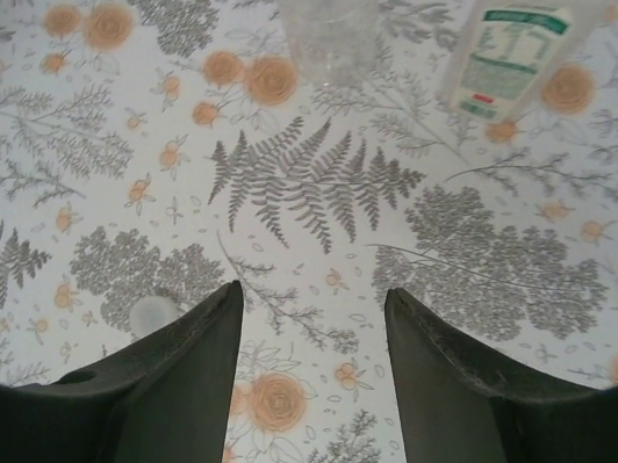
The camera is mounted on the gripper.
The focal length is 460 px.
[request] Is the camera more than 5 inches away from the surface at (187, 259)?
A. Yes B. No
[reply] A. Yes
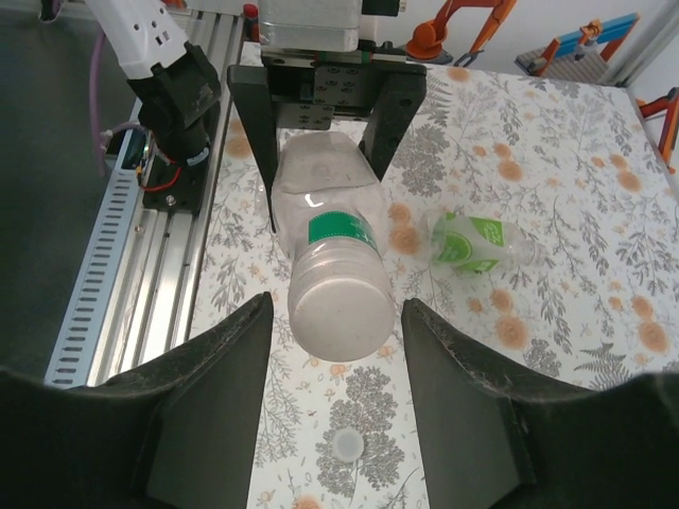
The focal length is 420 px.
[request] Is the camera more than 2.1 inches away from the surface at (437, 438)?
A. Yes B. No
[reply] A. Yes
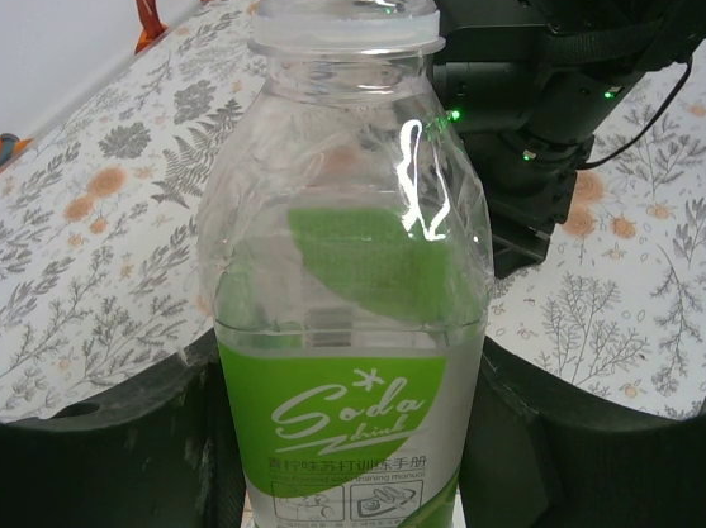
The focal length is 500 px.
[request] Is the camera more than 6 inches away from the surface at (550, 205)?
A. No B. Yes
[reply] B. Yes
